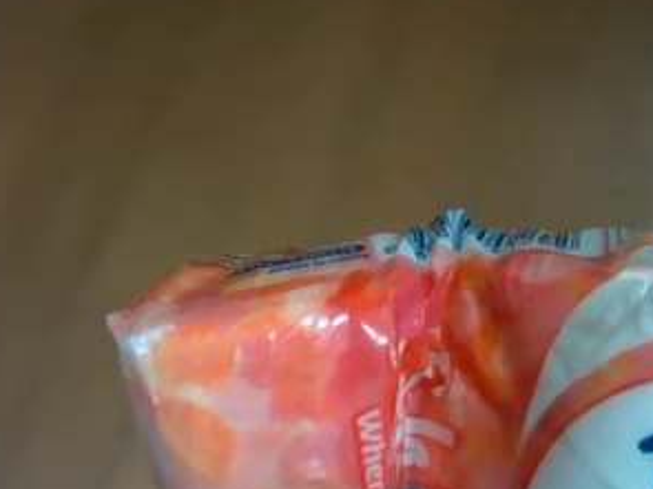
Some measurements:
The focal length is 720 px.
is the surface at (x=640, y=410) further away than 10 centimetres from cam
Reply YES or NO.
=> NO
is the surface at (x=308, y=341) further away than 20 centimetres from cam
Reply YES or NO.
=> NO
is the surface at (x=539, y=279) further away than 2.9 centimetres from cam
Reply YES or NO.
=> YES
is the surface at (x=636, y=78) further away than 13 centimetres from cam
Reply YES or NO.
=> YES
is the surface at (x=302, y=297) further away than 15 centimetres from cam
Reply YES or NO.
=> NO
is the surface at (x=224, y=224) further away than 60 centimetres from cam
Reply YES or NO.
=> NO
